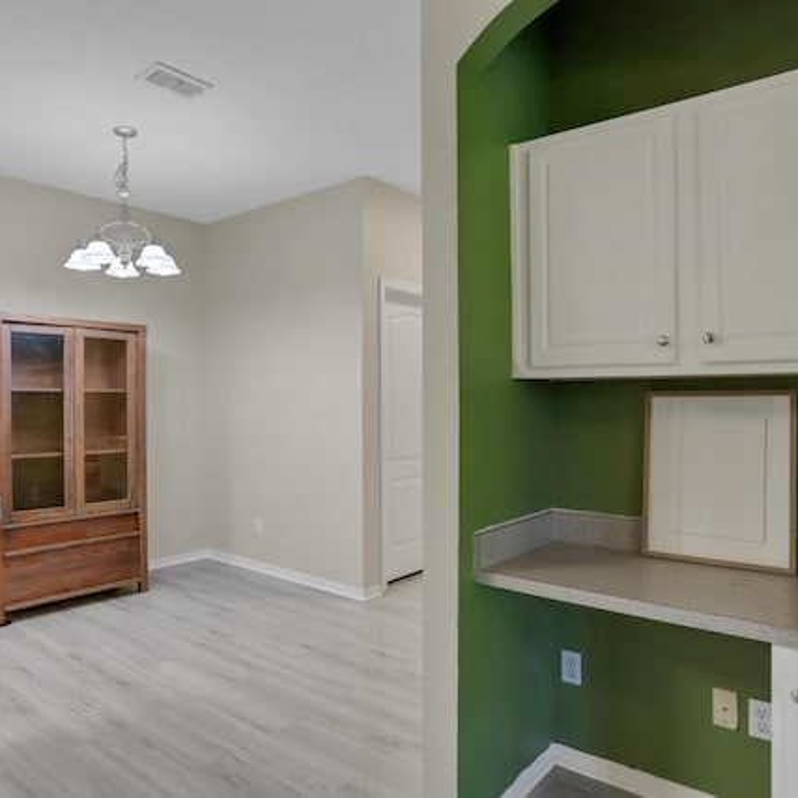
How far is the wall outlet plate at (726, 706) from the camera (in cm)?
194.0
